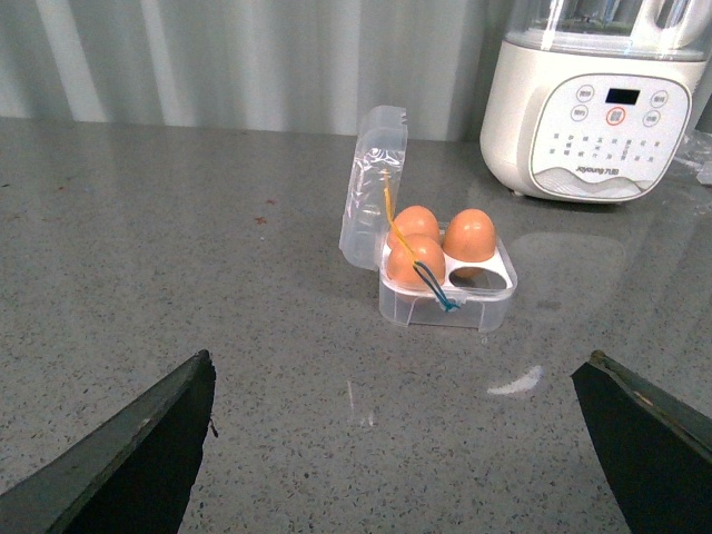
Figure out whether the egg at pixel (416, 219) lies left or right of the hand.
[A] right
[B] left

A

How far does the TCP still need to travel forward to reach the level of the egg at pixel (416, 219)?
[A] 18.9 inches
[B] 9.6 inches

B

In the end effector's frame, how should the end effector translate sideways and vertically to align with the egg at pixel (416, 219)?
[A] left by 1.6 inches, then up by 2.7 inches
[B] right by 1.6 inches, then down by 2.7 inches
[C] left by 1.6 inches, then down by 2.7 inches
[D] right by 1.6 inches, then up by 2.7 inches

B

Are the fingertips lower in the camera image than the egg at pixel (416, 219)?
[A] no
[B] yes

B

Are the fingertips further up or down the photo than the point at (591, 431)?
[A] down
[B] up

B

